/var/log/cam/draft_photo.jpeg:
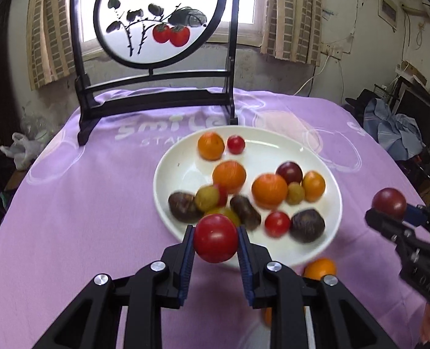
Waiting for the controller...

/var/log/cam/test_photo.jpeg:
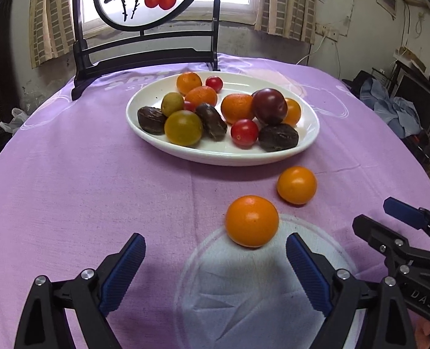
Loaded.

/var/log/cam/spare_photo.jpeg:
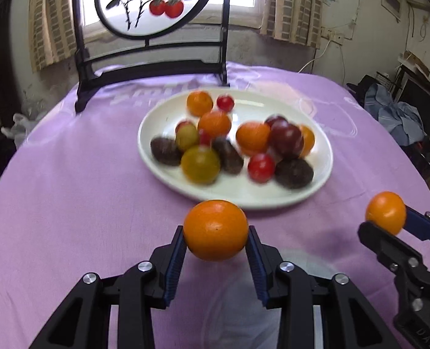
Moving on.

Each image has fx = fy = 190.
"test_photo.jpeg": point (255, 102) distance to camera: 0.190 metres
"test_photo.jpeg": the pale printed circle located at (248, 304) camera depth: 0.104 metres
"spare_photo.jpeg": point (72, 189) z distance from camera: 0.189 metres
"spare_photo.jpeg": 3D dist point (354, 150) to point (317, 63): 0.995 metres
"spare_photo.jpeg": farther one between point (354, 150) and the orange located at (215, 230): point (354, 150)
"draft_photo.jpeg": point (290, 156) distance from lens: 0.307 metres
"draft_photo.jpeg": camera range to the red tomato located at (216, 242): 0.100 metres
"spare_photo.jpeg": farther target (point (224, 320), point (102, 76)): point (102, 76)
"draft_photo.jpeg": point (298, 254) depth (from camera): 0.179 metres
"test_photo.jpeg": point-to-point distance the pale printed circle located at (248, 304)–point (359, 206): 0.163 metres
